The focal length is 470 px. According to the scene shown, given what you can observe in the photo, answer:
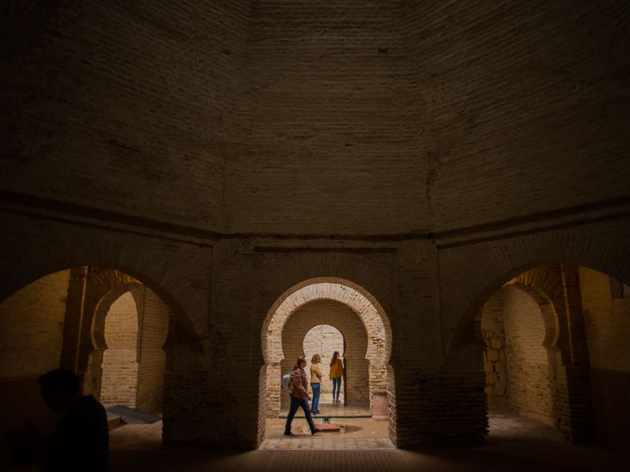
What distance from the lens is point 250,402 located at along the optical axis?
7.86 meters

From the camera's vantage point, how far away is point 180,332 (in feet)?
26.9

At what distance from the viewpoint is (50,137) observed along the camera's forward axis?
274 inches

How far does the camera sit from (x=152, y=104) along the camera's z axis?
786 centimetres

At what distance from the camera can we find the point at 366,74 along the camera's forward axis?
28.0 feet

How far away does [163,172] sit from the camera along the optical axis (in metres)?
7.95

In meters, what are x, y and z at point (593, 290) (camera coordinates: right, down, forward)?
(5.12, 1.01, 8.42)

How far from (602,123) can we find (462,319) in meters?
3.71

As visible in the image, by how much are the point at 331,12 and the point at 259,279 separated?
4898 millimetres

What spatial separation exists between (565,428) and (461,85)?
6538 millimetres

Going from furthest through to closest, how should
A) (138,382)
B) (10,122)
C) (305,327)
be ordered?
1. (305,327)
2. (138,382)
3. (10,122)

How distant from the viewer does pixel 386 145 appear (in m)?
8.67

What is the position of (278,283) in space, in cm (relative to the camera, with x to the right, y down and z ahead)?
(-64, 84, 834)

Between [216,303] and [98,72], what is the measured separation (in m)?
4.15

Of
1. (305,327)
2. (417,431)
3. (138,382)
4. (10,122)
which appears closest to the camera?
(10,122)

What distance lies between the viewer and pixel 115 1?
23.9ft

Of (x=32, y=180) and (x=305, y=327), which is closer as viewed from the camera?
(x=32, y=180)

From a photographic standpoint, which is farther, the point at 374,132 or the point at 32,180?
the point at 374,132

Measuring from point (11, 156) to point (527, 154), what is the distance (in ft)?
25.2

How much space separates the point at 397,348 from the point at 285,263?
8.18ft

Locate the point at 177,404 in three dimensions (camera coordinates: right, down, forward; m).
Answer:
(-2.30, 2.83, 7.88)

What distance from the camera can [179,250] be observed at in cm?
798

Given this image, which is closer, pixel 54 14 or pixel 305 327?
pixel 54 14
